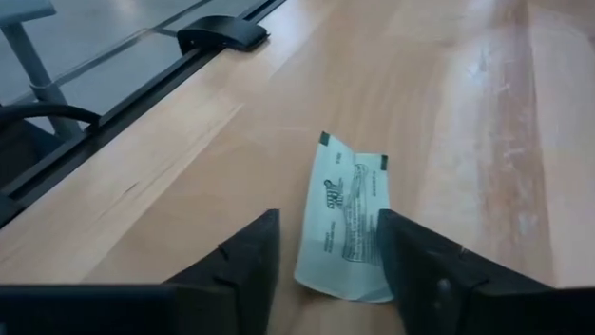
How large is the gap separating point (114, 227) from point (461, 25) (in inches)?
7.20

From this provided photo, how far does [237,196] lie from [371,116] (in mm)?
58

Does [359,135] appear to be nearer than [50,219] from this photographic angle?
No

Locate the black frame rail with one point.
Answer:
[135, 101]

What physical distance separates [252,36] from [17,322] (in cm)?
13.9

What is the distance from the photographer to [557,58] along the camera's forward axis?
146 mm

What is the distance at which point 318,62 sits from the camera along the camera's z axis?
0.14 metres

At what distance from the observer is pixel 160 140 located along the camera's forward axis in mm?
103

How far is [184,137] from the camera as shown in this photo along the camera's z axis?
0.342 feet

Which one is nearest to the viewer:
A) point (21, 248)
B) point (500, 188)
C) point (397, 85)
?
point (21, 248)

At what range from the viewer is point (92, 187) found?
0.09 meters

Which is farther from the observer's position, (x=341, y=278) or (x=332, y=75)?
(x=332, y=75)

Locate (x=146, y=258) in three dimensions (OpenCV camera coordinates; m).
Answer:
(-0.037, 0.023, 0.076)

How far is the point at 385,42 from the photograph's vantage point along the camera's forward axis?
150mm

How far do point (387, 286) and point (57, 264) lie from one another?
81 millimetres

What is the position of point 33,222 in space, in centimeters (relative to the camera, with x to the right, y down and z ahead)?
(-7.1, 1.5, 8.2)

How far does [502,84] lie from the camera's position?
0.13 metres

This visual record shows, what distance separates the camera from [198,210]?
8.6 cm
